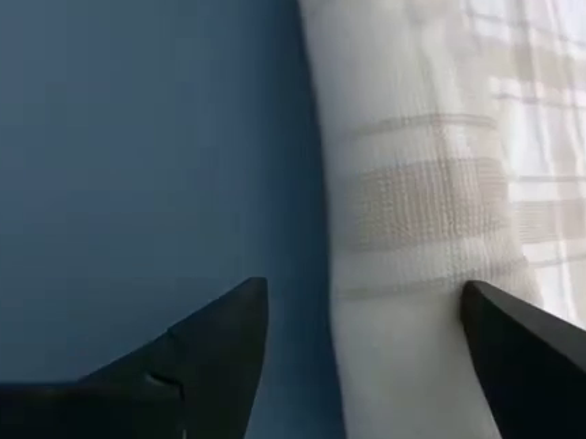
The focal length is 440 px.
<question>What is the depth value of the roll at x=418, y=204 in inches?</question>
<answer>4.3</answer>
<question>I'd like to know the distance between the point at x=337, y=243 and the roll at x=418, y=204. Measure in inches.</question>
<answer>1.0</answer>
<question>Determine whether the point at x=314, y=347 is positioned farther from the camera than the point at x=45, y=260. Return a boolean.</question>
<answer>true</answer>
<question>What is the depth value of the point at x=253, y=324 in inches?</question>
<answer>3.5</answer>
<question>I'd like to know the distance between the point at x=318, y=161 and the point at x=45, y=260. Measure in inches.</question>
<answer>3.4</answer>
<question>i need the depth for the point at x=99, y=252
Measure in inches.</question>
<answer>4.8</answer>
